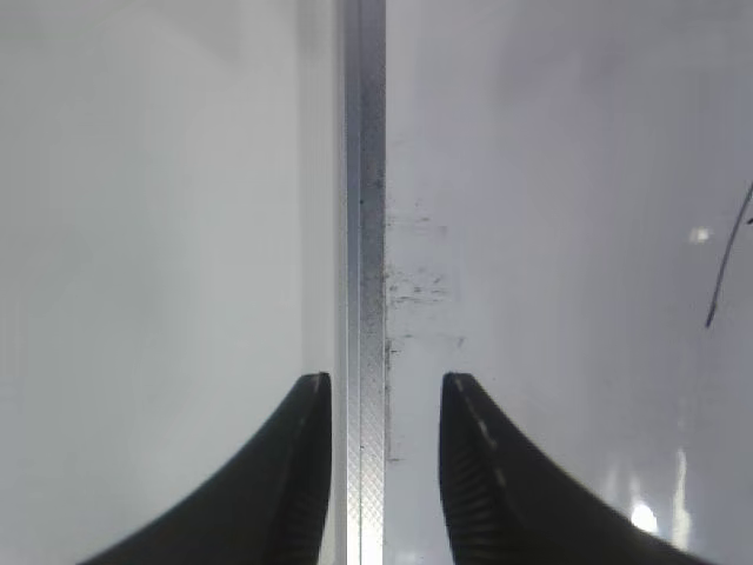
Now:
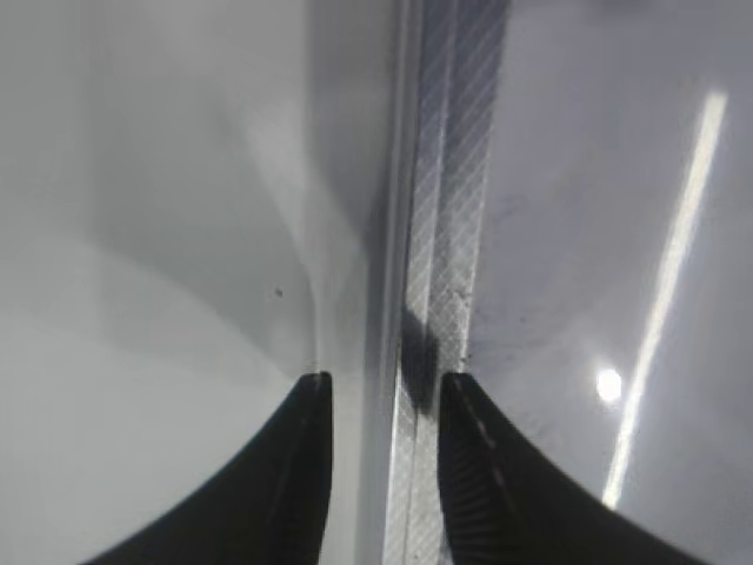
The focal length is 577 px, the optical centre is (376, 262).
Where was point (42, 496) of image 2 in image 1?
[135, 320]
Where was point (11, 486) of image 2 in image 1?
[117, 311]
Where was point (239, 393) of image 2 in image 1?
[257, 260]
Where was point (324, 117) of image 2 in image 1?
[305, 89]
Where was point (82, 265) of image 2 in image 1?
[173, 168]
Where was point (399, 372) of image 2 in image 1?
[356, 247]
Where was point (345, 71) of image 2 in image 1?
[316, 65]
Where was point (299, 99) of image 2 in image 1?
[292, 79]
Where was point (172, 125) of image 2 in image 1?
[225, 91]
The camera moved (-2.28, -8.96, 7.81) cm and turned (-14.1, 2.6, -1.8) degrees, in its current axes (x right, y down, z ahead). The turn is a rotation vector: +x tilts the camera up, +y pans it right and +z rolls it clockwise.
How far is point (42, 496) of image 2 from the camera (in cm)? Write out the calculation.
Match in image 1: (135, 320)
Lens distortion: small
With the camera's turn undone = (135, 320) rotated by (14.1, -2.6, 1.8) degrees = (102, 169)
Shift in y = 169 - 496 = -327 px
Pixels from centre = 169 - 262 = -93 px
Depth = (focal length * move down - pixels from centre * move ahead) / shift = (577 * (-8.96) - (-93) * 7.81) / (-327) = (-5169.92 - (-726.33)) / (-327) = -4443.59 / (-327) = 13.6 cm
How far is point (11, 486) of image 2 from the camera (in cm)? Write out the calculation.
Match in image 1: (117, 311)
Lens distortion: small
With the camera's turn undone = (117, 311) rotated by (14.1, -2.6, 1.8) degrees = (82, 159)
Shift in y = 159 - 486 = -327 px
Pixels from centre = 159 - 262 = -103 px
Depth = (focal length * move down - pixels from centre * move ahead) / shift = (577 * (-8.96) - (-103) * 7.81) / (-327) = (-5169.92 - (-804.43)) / (-327) = -4365.49 / (-327) = 13.4 cm
